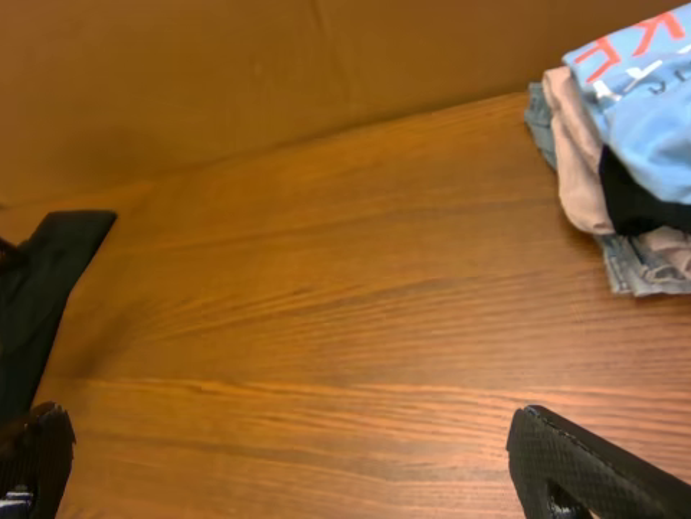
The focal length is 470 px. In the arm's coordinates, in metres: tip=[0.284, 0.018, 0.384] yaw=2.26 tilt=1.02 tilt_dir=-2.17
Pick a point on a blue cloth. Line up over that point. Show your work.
Blue cloth: at (662, 72)
Going straight down, the gripper lands at: (474, 509)
Error right in the picture ≈ 0.206 m
Error up in the picture ≈ 0.291 m
Picture right, in the arm's axes = (cos(yaw), sin(yaw)) = (cos(2.26), sin(2.26)) = (-0.636, 0.772)
Picture up, in the arm's axes = (-sin(yaw), cos(yaw)) = (-0.772, -0.636)
Move = error right × picture right + error up × picture up = 0.206 × (-0.636, 0.772) + 0.291 × (-0.772, -0.636) = (-0.356, -0.026) m
Goal = tip + move = (0.284, 0.018) + (-0.356, -0.026) = (-0.072, -0.008) m
Length of the move = √((-0.356)² + (-0.026)²) = 0.357 m
Lined up already (within 0.02 m)? 0.357 ≥ 0.02, so no
